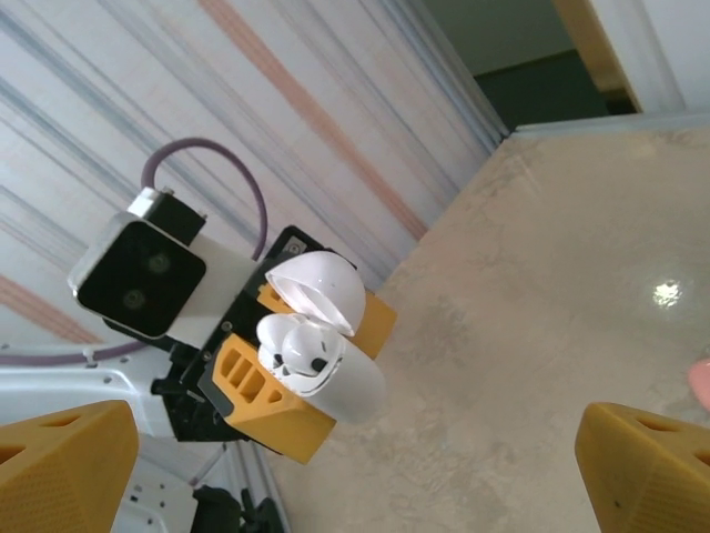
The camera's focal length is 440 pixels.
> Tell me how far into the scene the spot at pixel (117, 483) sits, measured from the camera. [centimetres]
Somewhere near 8.9 cm.
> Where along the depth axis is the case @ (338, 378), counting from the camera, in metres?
It's about 0.115 m away.
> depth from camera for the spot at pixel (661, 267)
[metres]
Roughly 0.443 m from the viewpoint.
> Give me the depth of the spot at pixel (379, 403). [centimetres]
The depth is 12.7 cm.
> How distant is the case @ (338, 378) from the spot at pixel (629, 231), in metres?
About 0.505 m, straight-line.
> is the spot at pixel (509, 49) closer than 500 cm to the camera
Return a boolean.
True
